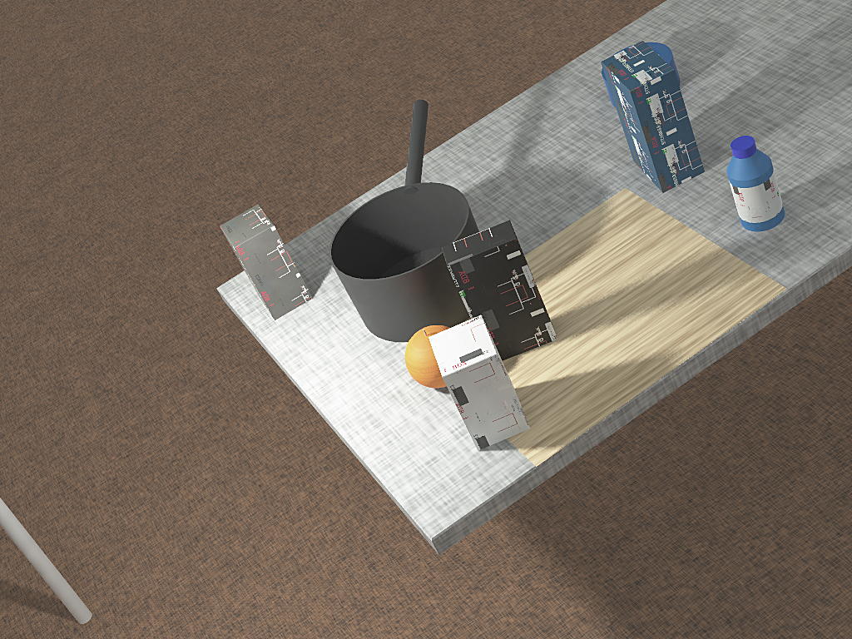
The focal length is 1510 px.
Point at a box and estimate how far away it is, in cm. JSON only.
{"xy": [478, 383], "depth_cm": 175.5}
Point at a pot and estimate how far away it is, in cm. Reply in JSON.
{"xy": [402, 246], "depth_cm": 214.4}
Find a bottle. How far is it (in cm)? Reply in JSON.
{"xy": [754, 186], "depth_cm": 188.7}
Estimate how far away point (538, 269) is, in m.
2.035
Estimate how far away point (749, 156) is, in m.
1.874
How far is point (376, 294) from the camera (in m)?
1.967
